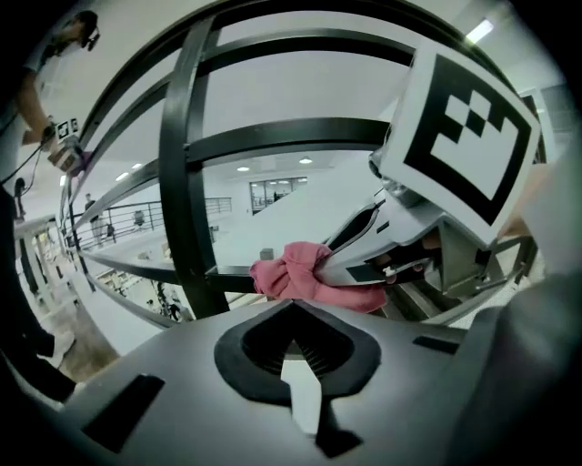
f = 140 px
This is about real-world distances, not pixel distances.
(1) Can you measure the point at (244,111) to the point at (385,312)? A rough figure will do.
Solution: Somewhere around 5.7 meters.
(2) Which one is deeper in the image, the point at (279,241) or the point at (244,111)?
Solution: The point at (244,111), I'd say.
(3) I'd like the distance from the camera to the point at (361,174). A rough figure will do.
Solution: The camera is 1.6 meters from the point at (361,174).
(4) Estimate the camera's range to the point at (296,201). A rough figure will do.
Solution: Its depth is about 1.7 meters.
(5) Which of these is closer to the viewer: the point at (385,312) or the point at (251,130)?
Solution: That's the point at (251,130).
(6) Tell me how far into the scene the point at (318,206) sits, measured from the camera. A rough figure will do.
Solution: The camera is 1.7 meters from the point at (318,206).
